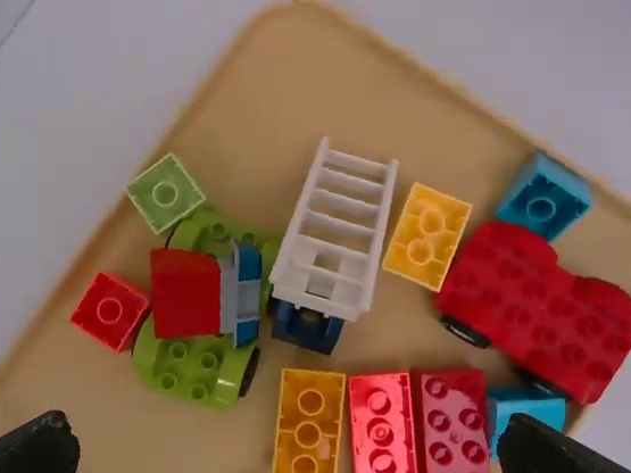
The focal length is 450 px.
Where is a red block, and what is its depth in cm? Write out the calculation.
Pixel: (382, 437)
Edge pixels: (352, 440), (414, 434)
Size in pixels = sqrt((414 - 352)^2 + (440 - 434)^2) = 62 px
Physical size: about 3.2 cm
Distance = focal length * physical size / size in pixels = 450 * 3.2 / 62 = 23.2 cm
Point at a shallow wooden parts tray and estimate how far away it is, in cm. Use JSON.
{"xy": [285, 85], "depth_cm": 25.6}
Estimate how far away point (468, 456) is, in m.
0.218
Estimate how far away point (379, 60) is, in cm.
25.3
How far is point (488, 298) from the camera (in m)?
0.218
